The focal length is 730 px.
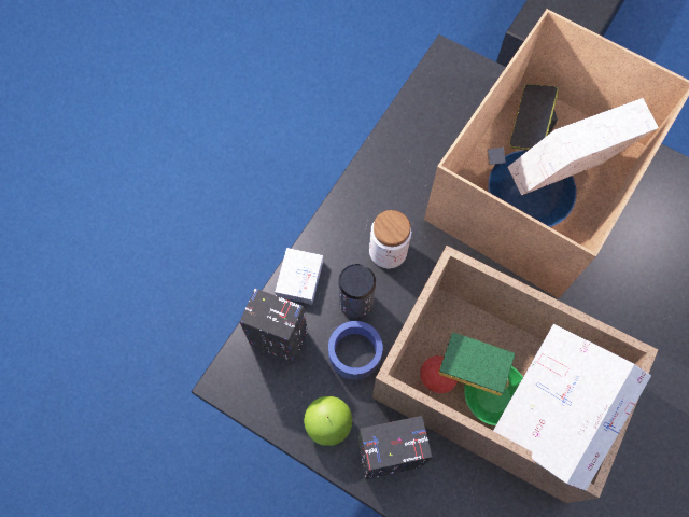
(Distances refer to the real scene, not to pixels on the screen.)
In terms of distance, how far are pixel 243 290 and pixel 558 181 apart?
0.954 metres

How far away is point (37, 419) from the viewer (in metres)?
1.910

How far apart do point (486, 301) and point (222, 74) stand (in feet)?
4.395

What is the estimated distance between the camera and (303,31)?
2363 millimetres

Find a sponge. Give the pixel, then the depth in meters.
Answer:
(477, 363), 1.239 meters

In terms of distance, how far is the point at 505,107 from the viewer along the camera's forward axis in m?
1.540

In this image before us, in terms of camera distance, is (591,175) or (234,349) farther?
(591,175)

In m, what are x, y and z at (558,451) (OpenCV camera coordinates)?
(0.320, 0.290, 1.091)

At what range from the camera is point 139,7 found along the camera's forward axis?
94.39 inches

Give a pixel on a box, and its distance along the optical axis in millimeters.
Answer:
(581, 145), 1243 millimeters

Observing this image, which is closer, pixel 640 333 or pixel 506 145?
pixel 640 333

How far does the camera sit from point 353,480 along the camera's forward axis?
1.267 metres

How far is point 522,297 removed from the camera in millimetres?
1236

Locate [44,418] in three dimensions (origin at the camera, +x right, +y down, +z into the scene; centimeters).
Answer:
(-78.7, 42.0, 191.1)

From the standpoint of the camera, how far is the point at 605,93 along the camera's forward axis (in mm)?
1449

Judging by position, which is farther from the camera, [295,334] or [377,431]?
[295,334]

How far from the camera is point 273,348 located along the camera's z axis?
4.249 feet

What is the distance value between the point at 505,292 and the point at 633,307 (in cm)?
30.4

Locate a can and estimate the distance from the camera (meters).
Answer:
(356, 291), 1.265 meters

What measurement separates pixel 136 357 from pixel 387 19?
1326mm
